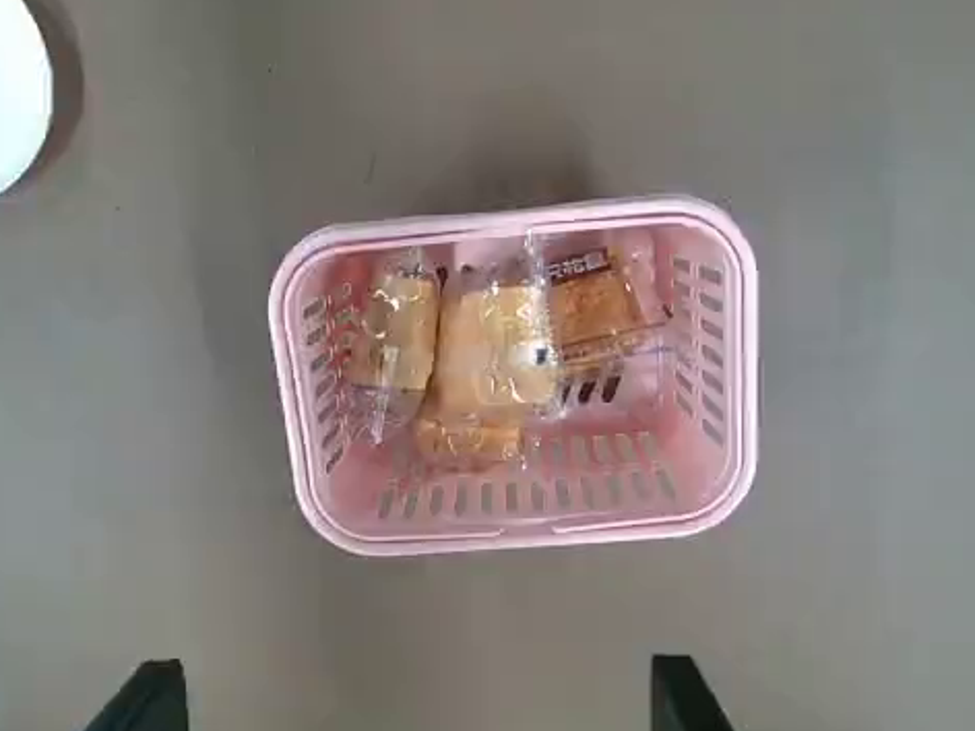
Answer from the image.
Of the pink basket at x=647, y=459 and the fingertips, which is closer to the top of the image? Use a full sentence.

The pink basket at x=647, y=459 is nearer the top of the image than the fingertips.

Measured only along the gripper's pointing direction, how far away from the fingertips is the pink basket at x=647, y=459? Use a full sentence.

Looking down the gripper's axis, the fingertips are behind the pink basket at x=647, y=459 by 38.6 cm.

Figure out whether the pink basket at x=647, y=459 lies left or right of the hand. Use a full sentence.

With respect to the fingers, the pink basket at x=647, y=459 is located on the right.

